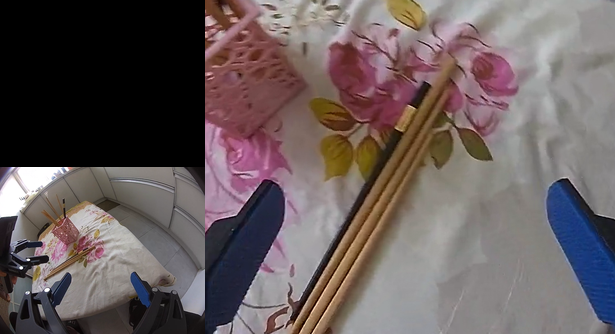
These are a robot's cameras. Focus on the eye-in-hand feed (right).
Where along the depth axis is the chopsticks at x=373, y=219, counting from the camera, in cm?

23.2 cm

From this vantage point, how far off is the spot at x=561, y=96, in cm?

24.1 cm

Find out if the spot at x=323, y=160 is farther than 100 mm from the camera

yes

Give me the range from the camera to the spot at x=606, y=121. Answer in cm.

23.5 cm

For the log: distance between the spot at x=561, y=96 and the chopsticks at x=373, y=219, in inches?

6.4 in

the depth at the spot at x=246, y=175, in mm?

245 mm

